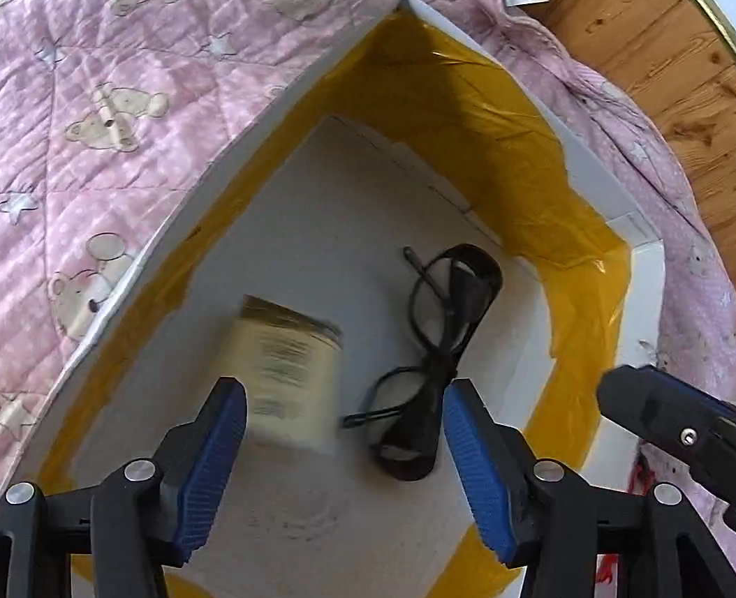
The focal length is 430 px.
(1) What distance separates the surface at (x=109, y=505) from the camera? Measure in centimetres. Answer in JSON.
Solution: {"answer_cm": 6.3}
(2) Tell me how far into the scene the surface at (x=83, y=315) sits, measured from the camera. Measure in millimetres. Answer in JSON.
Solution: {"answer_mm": 191}
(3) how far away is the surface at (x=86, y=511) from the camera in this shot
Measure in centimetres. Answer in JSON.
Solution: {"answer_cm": 6.4}
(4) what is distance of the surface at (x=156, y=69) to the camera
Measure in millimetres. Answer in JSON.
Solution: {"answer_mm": 236}
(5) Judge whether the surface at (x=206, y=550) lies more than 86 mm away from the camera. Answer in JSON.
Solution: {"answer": true}
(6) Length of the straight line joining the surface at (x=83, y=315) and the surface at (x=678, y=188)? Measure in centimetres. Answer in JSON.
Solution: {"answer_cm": 60.6}
